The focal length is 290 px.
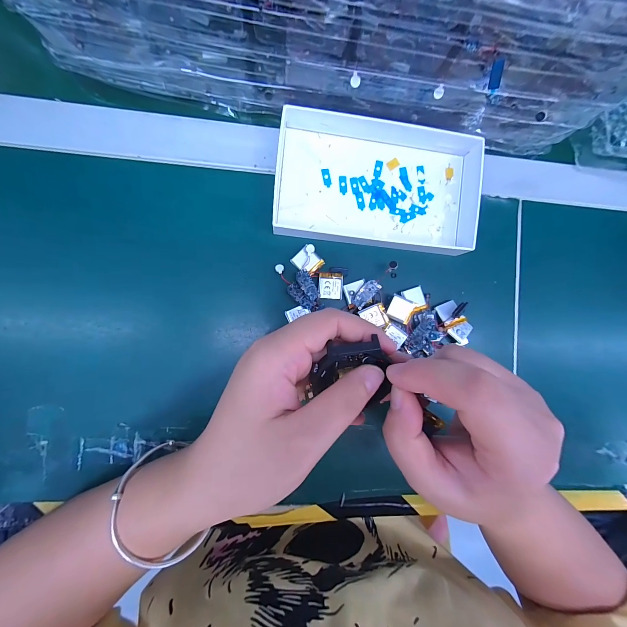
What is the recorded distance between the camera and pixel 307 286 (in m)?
0.252

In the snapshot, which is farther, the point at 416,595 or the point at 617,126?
the point at 617,126

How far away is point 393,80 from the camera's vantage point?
0.233m

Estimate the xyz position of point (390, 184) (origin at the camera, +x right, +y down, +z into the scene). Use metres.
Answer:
(0.071, -0.119, 0.266)

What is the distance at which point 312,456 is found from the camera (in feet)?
0.439

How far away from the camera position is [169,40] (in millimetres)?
207

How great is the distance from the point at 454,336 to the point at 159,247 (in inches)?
16.84

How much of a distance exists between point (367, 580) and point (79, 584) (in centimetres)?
19.4

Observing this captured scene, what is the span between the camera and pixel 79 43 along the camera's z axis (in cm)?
20.3

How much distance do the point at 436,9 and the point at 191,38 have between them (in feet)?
0.539

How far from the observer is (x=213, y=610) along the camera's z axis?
191 mm

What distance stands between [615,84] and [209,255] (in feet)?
1.602

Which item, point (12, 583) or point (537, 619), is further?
point (537, 619)

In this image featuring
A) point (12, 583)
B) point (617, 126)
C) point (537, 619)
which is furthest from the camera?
point (617, 126)

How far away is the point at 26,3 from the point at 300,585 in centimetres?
42.9

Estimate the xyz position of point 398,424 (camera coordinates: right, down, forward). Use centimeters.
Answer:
(4.3, 5.6, 14.6)

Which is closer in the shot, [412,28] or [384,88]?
[412,28]

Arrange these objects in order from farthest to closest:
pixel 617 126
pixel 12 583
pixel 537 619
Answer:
pixel 617 126, pixel 537 619, pixel 12 583

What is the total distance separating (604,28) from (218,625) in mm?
438

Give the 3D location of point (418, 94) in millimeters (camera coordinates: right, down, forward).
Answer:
(86, -179, 237)

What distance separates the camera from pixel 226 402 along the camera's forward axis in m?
0.147

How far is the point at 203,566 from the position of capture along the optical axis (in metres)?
0.238

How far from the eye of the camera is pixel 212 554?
0.254 m
